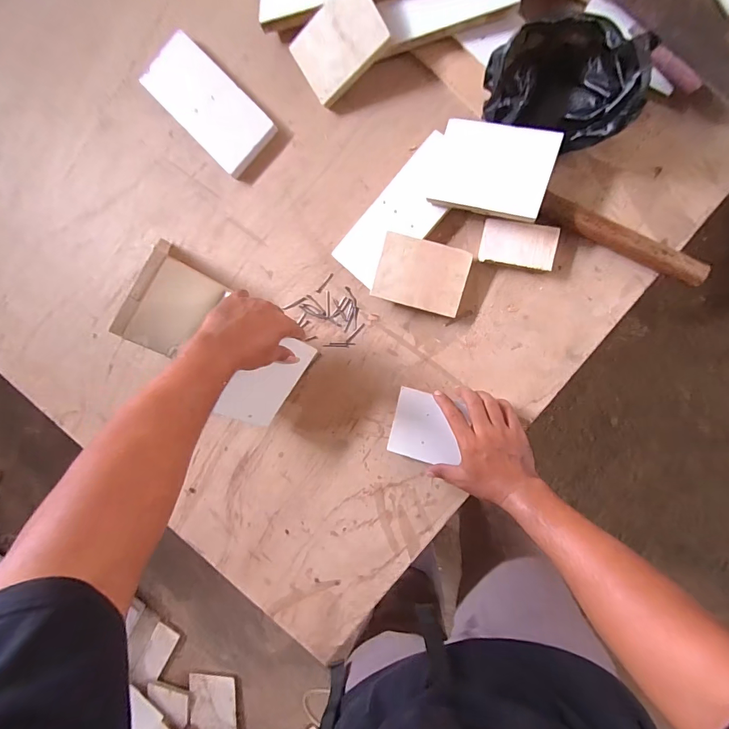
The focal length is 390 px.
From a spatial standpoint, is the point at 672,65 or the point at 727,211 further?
the point at 727,211

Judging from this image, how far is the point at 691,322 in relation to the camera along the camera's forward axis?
1107mm

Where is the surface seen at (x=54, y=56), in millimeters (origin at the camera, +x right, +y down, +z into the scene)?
(-507, -504, 634)

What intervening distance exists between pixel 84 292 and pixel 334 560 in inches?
23.79

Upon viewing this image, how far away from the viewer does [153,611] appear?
1.397m

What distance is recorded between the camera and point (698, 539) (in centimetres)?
114.5

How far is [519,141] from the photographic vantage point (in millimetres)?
501

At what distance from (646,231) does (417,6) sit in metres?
0.427

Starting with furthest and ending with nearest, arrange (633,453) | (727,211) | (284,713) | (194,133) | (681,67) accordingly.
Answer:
(284,713) > (633,453) > (727,211) > (194,133) > (681,67)

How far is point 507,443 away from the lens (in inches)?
19.48

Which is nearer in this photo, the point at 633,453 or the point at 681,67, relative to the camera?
the point at 681,67

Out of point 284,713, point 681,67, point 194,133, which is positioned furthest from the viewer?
point 284,713

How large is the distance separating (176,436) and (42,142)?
2.082ft

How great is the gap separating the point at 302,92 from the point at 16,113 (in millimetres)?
481

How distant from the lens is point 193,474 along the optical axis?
642mm

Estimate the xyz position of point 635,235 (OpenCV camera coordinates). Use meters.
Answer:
(0.344, -0.164, 0.493)

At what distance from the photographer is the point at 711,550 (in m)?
1.135

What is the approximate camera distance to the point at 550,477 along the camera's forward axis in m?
1.206

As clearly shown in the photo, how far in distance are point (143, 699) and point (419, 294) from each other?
1704 millimetres

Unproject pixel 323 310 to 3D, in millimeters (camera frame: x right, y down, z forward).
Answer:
(-63, -82, 594)

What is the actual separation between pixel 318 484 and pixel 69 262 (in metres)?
0.550

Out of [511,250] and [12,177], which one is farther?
[12,177]

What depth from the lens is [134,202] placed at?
2.061 ft
